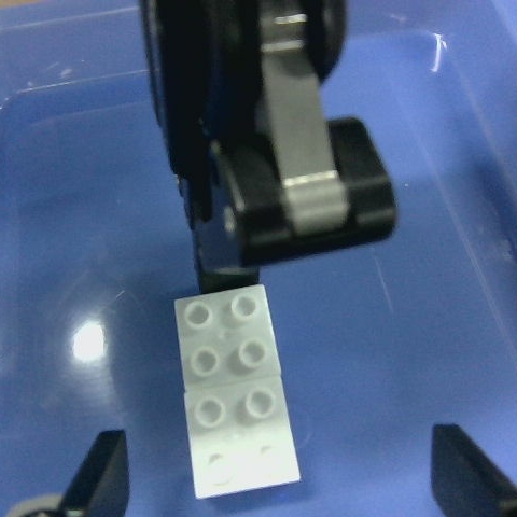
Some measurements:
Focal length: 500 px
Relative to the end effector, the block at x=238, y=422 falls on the left.
